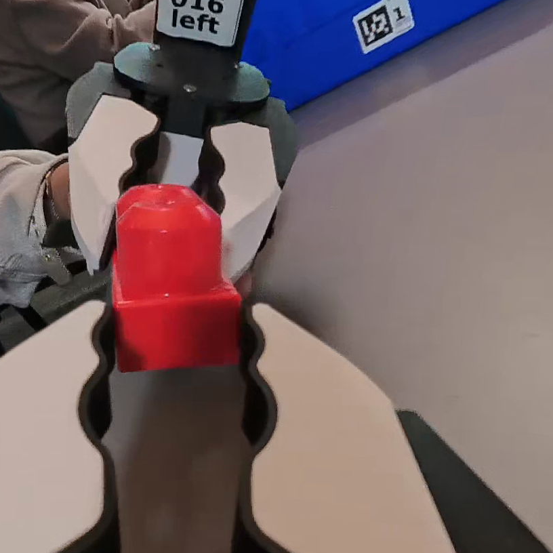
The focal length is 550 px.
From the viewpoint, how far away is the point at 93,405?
0.09 metres

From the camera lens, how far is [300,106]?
1.672 feet

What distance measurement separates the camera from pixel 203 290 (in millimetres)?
133

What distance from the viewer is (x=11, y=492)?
0.226 feet

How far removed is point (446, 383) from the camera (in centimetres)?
21.1

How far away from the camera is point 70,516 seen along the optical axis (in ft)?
0.22

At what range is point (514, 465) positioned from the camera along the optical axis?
177 millimetres

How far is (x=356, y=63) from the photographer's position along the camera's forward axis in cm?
49.0
